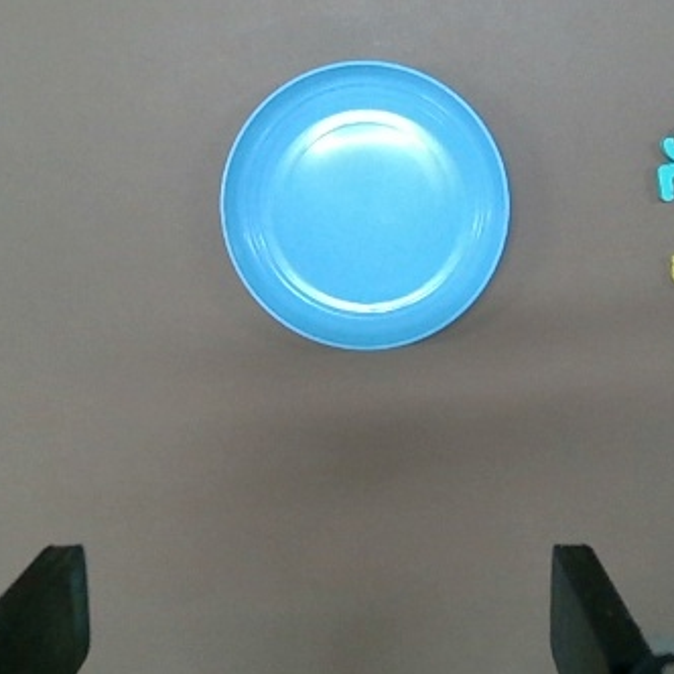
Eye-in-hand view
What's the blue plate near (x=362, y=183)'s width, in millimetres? 197 mm
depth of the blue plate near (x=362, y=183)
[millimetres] 552 mm
